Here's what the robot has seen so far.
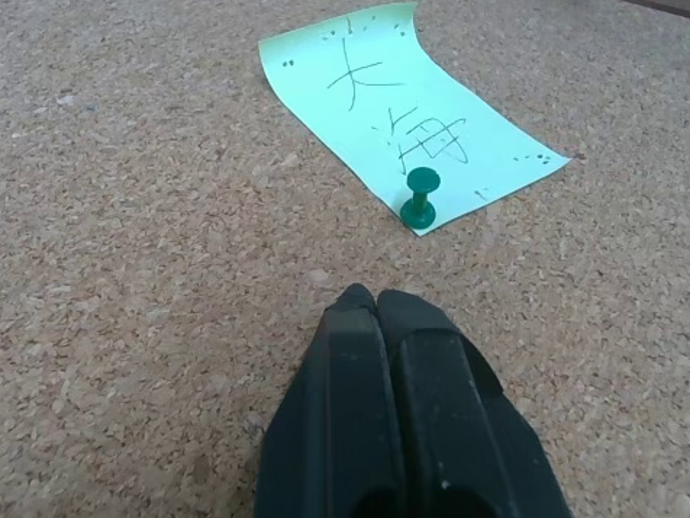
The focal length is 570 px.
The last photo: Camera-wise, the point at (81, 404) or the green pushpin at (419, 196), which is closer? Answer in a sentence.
Looking at the point at (81, 404) and the green pushpin at (419, 196), what sits nearer the lens is the point at (81, 404).
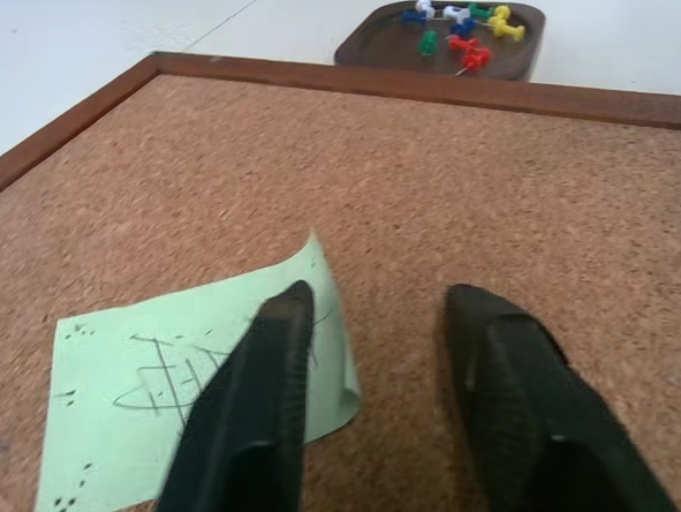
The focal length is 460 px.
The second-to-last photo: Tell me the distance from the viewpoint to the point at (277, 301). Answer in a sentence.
The distance from the camera to the point at (277, 301) is 108mm.
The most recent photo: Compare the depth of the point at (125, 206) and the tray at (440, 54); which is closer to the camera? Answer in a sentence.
Between the point at (125, 206) and the tray at (440, 54), the lens is nearest to the point at (125, 206).
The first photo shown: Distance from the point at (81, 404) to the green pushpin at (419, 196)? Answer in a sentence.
Going straight from the green pushpin at (419, 196) to the point at (81, 404) covers 74mm.
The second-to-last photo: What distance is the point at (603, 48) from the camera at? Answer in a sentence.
The distance between the lens and the point at (603, 48) is 191mm.
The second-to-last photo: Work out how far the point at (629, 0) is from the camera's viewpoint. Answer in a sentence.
The z-distance from the camera to the point at (629, 0) is 219mm.
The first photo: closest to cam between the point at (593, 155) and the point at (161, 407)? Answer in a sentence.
Of the two, the point at (593, 155) and the point at (161, 407), the one nearest the camera is the point at (161, 407).
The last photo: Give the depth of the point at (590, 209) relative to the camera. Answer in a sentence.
Measured from the camera, the point at (590, 209) is 124mm away.
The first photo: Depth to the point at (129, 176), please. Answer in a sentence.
The photo places the point at (129, 176) at a depth of 126mm.
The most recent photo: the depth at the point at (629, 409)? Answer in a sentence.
The scene depth at the point at (629, 409) is 86mm.
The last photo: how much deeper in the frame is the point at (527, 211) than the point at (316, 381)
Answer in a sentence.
The extra depth of the point at (527, 211) over the point at (316, 381) is 29mm.
